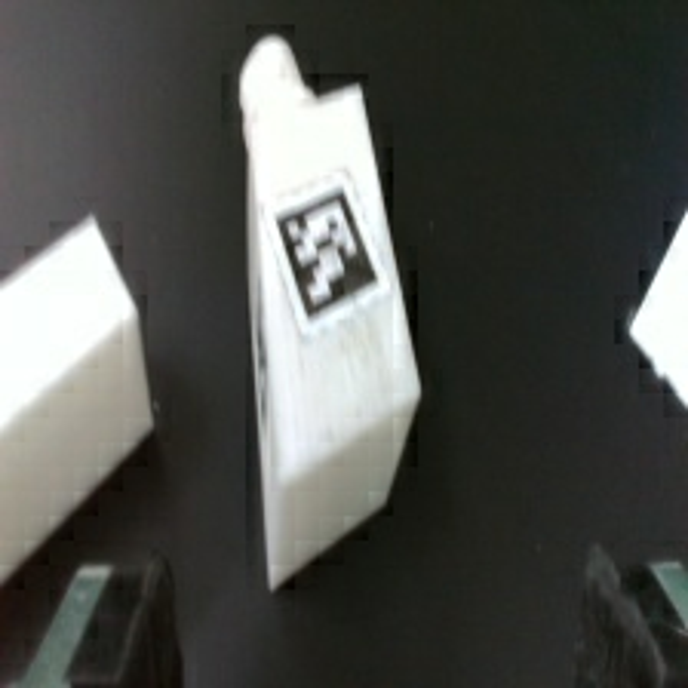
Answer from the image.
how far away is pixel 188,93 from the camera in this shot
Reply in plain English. In this image, the depth of pixel 188,93 is roughly 18.0 centimetres.
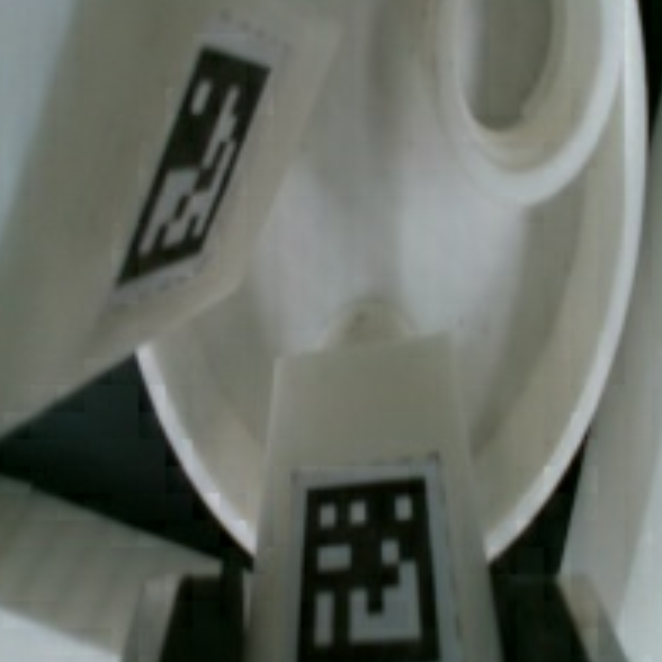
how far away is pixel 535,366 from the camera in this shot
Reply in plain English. In this image, the depth of pixel 535,366 is roughly 13.5 centimetres.
